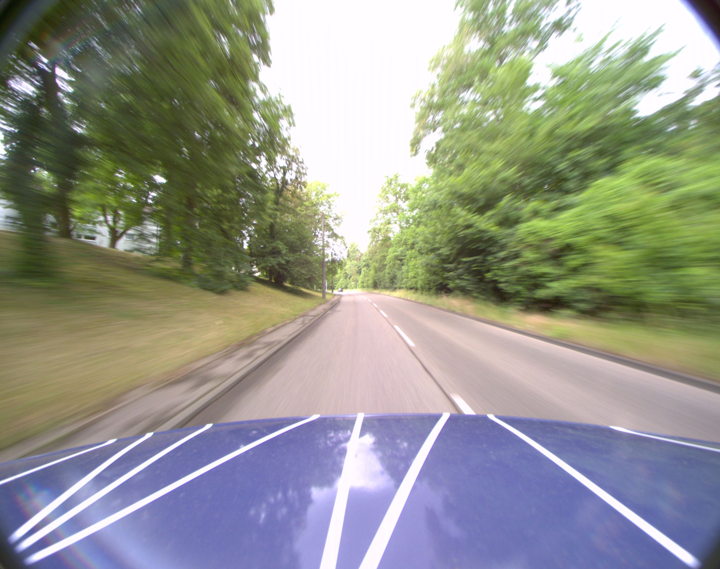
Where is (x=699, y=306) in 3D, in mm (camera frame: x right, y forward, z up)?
(6220, 4654, -352)

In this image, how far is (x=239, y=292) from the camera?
44.3ft

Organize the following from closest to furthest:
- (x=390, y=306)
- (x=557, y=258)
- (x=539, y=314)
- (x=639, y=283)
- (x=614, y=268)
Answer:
(x=639, y=283), (x=614, y=268), (x=557, y=258), (x=539, y=314), (x=390, y=306)

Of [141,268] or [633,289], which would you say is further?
[141,268]

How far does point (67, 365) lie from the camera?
398cm

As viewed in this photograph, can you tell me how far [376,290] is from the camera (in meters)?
52.8

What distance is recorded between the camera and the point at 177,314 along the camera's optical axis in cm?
757

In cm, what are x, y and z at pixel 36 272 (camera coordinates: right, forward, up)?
(-714, 556, 33)

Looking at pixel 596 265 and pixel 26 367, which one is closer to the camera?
pixel 26 367

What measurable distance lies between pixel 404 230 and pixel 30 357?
1482 inches

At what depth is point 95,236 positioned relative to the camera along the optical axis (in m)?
38.2

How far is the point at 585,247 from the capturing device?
708cm

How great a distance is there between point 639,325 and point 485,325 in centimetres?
391

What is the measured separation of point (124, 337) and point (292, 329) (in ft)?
16.6

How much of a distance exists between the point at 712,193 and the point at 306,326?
39.9 ft

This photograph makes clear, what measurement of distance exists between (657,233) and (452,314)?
791 cm

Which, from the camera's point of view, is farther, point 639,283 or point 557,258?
point 557,258

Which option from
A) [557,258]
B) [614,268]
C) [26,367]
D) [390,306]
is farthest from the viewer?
[390,306]

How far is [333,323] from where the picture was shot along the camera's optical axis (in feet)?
38.0

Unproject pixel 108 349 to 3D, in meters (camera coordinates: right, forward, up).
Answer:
(-4.74, 4.73, -1.17)

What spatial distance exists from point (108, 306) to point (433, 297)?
1757cm

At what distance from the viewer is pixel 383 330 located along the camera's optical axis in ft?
30.5

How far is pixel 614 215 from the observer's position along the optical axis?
688cm
